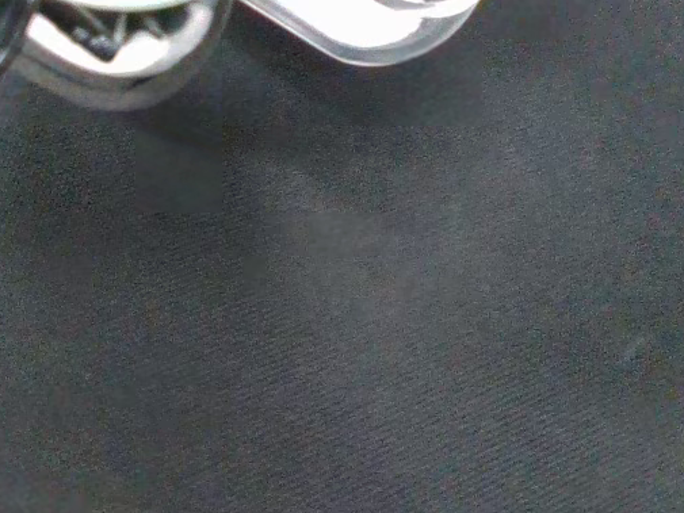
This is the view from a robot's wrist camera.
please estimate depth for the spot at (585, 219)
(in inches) Around 5.4 inches.
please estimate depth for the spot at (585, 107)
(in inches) Around 5.8 inches.
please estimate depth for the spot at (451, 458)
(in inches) Around 4.4 inches.
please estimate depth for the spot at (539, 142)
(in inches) Around 5.5 inches.
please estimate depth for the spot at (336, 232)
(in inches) Around 4.9 inches.
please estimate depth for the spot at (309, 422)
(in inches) Around 4.3 inches.
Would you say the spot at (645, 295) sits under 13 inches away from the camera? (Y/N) Y.
